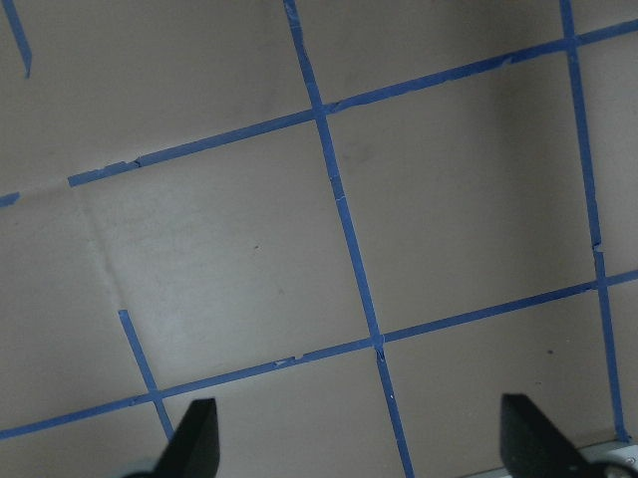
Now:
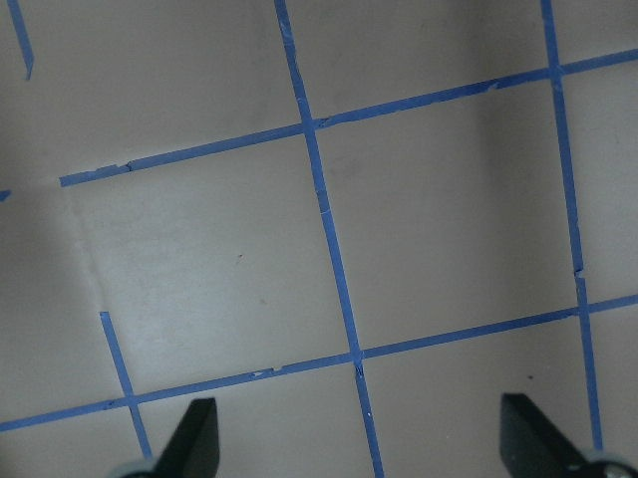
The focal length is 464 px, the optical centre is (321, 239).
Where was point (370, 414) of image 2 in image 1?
[393, 397]
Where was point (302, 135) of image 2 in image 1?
[313, 122]
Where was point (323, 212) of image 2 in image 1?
[338, 199]
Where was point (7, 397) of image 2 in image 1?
[31, 399]
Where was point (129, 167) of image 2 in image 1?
[137, 163]
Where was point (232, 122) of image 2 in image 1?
[241, 112]
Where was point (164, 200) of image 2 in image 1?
[176, 195]
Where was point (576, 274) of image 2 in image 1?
[594, 248]
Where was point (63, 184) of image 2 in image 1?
[72, 184]
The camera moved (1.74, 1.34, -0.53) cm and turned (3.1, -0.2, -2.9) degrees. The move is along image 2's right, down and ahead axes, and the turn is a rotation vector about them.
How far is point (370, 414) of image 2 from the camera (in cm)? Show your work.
Same point in image 1: (393, 397)
Lens distortion: small
With the camera's turn undone = (393, 397) rotated by (-3.1, 0.2, 2.9) degrees = (387, 429)
Parallax in x = 387 − 370 = 17 px
Pixels from centre = 387 − 321 = 66 px
Depth = (focal length × move right − pixels from centre × move ahead) ÷ parallax = (464 × 1.74 − 66 × (-0.53)) ÷ 17 = (807.36 − (-34.98)) ÷ 17 = 842.34 ÷ 17 = 49.5 cm
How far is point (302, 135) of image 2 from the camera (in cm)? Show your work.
Same point in image 1: (313, 122)
Lens distortion: small
With the camera's turn undone = (313, 122) rotated by (-3.1, 0.2, 2.9) degrees = (320, 148)
Parallax in x = 320 − 302 = 18 px
Pixels from centre = 320 − 321 = -1 px
Depth = (focal length × move right − pixels from centre × move ahead) ÷ parallax = (464 × 1.74 − (-1) × (-0.53)) ÷ 18 = (807.36 − 0.53) ÷ 18 = 806.83 ÷ 18 = 44.8 cm
